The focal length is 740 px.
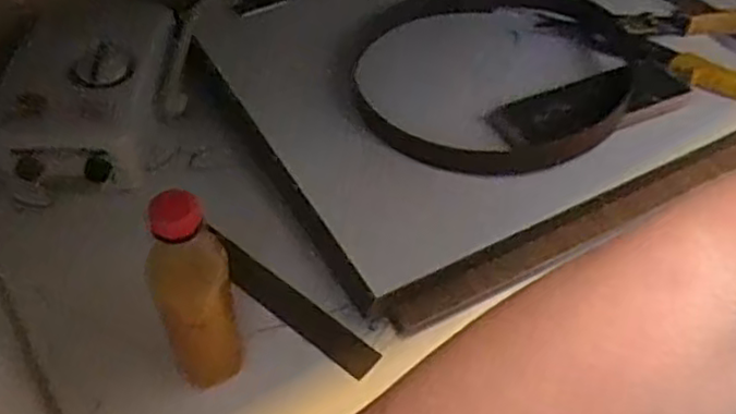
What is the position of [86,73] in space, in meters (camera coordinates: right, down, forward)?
(-0.251, -0.119, 0.647)

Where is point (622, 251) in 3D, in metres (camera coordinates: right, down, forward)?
(0.090, 0.016, 0.267)

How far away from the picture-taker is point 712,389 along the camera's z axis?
254 millimetres

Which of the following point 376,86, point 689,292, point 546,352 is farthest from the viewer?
point 376,86

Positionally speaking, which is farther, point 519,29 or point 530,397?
point 519,29

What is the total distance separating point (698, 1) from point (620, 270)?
0.731m

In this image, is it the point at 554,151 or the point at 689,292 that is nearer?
the point at 689,292

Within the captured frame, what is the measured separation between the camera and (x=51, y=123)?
2.110 ft

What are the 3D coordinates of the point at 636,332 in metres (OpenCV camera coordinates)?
(0.091, 0.043, 0.256)

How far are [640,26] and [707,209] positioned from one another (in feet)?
1.784

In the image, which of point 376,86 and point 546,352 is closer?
point 546,352

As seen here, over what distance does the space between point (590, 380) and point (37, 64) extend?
548 millimetres

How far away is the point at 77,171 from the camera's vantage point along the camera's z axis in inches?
25.45

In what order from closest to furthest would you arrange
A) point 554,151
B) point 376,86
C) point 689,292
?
point 689,292, point 554,151, point 376,86

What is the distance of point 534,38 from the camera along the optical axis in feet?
2.504

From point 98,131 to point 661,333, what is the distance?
537 millimetres

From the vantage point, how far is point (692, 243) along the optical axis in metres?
0.247

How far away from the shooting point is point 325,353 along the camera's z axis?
572 mm

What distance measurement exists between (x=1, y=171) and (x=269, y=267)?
0.257m

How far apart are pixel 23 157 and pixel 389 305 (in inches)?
13.94

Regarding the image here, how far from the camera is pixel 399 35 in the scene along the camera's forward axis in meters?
0.746

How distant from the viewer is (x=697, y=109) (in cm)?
67.1

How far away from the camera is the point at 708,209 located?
25.1 cm
